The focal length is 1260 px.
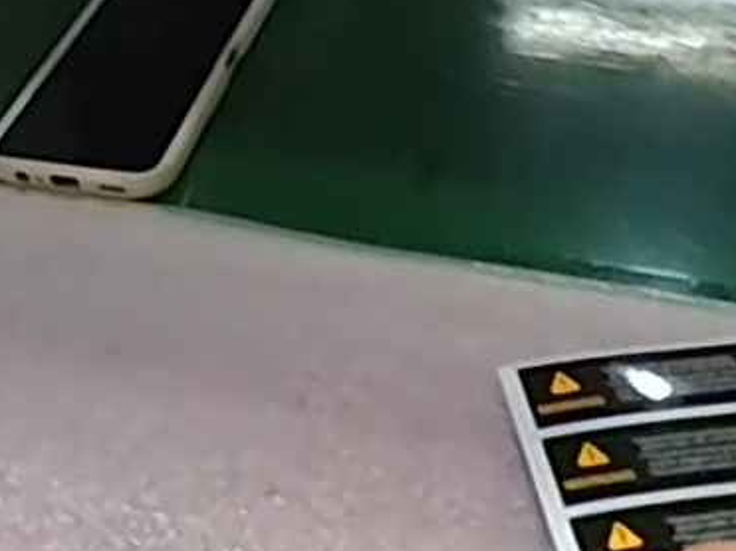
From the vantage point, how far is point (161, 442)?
1.246ft

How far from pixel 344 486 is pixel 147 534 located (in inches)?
2.33

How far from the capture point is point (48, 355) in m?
0.413

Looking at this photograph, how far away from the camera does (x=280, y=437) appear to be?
38.6 centimetres

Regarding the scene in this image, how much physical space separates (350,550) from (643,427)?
0.093m

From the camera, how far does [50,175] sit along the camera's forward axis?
49.9cm

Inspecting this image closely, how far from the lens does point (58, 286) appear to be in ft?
1.449

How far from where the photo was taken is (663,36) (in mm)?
575

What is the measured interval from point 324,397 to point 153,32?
0.249 m

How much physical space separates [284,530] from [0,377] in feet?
0.358

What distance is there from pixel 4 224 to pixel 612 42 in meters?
0.277

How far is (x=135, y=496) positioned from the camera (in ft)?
1.215

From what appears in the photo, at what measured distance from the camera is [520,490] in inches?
14.72

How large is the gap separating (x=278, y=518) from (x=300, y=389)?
0.043 meters

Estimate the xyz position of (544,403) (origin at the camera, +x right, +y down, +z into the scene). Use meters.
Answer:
(0.051, 0.038, 0.390)

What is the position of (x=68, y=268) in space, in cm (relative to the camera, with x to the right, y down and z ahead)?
(-11.0, -0.2, 45.2)

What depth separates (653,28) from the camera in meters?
0.581

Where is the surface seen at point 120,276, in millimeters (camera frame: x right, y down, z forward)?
(-89, 0, 446)
